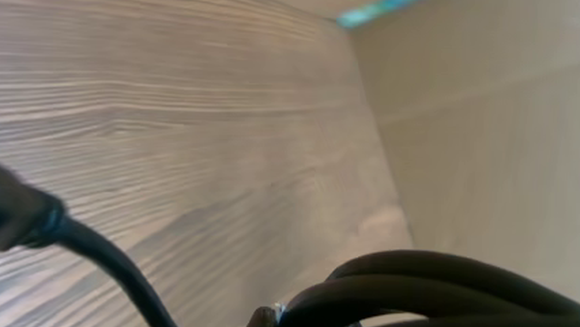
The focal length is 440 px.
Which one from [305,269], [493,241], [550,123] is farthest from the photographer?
[493,241]

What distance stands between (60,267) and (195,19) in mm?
306

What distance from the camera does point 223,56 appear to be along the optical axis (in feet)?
1.722

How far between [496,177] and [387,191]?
0.691 feet

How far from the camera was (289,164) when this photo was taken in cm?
58.6

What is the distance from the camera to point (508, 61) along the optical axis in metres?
0.796

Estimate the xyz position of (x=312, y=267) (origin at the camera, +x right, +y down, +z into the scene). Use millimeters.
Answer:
(30, 133, 563)

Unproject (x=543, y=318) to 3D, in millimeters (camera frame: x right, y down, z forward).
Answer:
(41, 25, 69)

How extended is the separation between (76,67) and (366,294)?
33.6 cm

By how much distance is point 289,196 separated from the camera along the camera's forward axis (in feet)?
1.852

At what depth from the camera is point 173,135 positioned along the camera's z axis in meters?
0.420

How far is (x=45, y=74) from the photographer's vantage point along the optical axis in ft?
1.081

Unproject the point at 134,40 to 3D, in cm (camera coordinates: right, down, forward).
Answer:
(-14.0, -11.1, 41.2)

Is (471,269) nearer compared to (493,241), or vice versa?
(471,269)

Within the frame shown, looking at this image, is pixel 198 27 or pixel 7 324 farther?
pixel 198 27

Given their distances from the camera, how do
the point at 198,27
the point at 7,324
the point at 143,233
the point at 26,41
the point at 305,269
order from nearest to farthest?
1. the point at 7,324
2. the point at 26,41
3. the point at 143,233
4. the point at 198,27
5. the point at 305,269

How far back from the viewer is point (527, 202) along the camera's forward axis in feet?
2.661

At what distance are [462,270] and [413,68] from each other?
0.849 m

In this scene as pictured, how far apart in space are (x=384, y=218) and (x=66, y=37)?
624 millimetres

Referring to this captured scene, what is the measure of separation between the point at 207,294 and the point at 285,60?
377mm

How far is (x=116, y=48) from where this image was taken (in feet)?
1.288

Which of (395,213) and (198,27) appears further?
(395,213)

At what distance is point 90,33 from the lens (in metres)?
0.373
